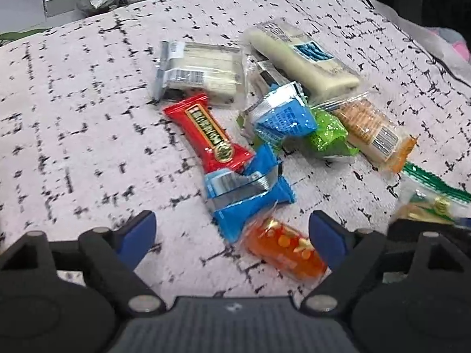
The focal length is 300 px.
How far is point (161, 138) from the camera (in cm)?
22.0
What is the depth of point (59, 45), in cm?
25.4
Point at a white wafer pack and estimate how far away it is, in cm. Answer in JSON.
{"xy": [200, 71], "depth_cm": 23.1}
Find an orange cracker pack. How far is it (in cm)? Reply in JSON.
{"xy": [370, 128], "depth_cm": 23.1}
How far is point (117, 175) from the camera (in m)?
0.199
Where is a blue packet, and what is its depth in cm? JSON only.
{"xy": [248, 194], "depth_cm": 18.2}
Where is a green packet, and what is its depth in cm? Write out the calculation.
Location: (330, 134)
Endpoints: (313, 151), (341, 123)
Size in pixels = √((341 - 313)² + (151 - 123)²) = 40 px
True size ≈ 2.9 cm
Depth = focal length · true size / size in pixels = 300 · 2.9 / 40 = 21.8 cm
